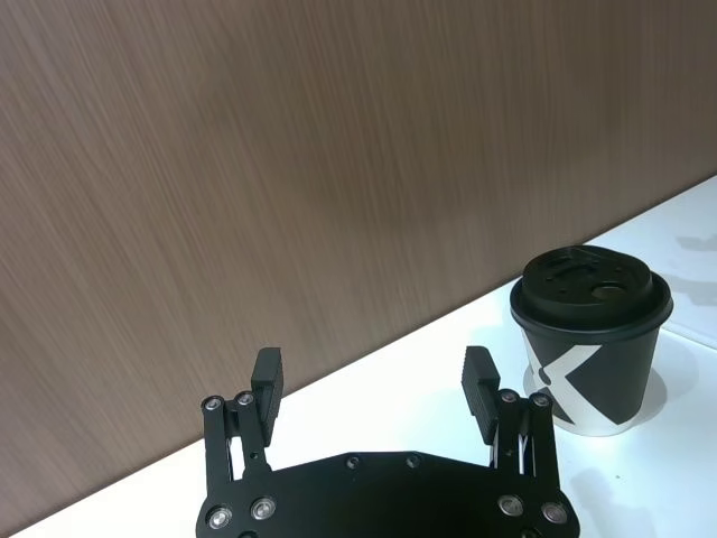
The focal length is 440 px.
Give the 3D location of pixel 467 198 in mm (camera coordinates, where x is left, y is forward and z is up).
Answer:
(-110, 439, 72)

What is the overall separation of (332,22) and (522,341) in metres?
0.310

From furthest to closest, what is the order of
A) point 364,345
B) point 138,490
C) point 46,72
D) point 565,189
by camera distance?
point 565,189 → point 364,345 → point 138,490 → point 46,72

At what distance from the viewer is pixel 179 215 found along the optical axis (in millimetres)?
328

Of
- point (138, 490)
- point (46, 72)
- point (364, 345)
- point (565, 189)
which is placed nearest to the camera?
point (46, 72)

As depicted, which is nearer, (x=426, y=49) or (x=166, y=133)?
(x=166, y=133)

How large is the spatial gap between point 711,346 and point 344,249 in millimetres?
300

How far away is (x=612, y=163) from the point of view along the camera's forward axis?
20.14 inches

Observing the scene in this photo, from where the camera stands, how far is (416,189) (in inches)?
16.16

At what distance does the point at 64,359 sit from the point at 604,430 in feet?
1.253

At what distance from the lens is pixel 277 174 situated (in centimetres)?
35.1

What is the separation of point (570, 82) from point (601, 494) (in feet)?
1.269

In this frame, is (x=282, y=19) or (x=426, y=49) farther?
(x=426, y=49)

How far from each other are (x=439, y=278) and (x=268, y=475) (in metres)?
0.351

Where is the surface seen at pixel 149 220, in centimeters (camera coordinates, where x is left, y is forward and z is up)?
(15.1, 31.9, 3.7)

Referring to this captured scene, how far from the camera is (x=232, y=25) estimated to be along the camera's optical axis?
30.4 centimetres

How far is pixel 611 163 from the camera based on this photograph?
511 millimetres

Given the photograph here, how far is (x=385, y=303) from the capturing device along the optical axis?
0.434 metres

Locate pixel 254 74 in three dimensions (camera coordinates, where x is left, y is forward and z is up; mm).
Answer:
(75, 321, 144)

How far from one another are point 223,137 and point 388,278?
0.195m

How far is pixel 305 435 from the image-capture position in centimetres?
36.4

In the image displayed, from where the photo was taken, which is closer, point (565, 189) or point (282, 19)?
point (282, 19)

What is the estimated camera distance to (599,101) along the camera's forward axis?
47.4 centimetres
